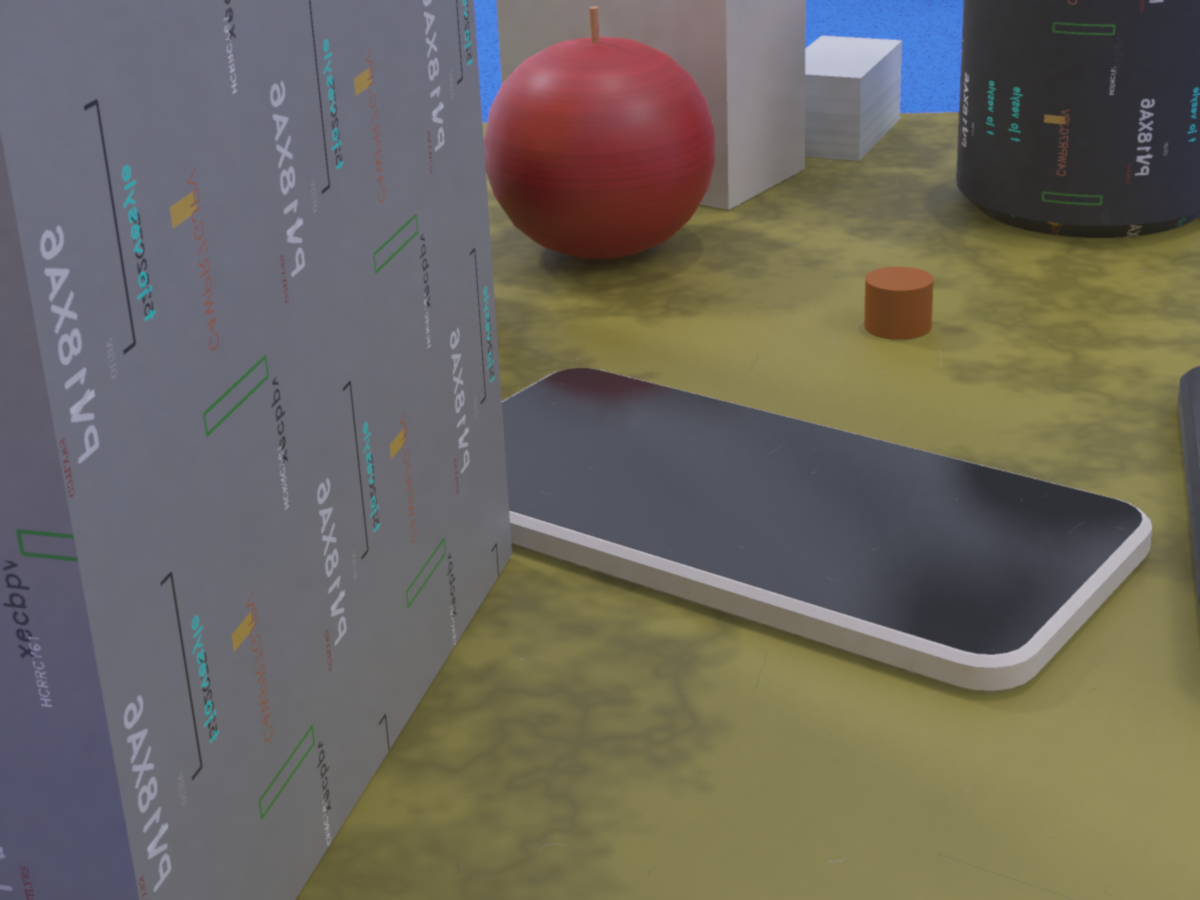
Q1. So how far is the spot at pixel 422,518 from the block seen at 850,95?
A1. 34.4cm

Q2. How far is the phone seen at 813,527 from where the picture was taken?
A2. 40.2cm

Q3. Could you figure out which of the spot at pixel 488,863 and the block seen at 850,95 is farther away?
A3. The block seen at 850,95

